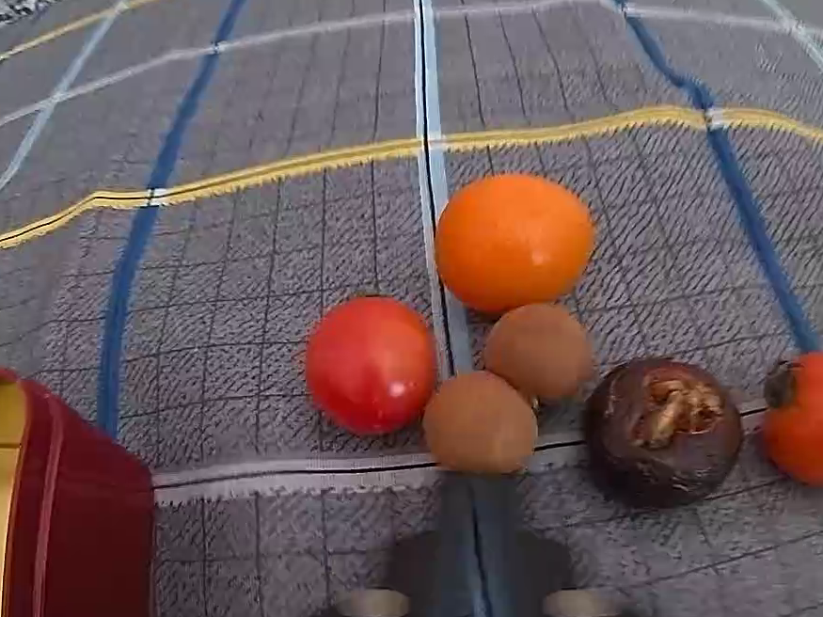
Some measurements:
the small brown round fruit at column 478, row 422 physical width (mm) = 25
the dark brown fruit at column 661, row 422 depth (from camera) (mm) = 119
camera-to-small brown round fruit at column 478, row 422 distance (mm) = 122
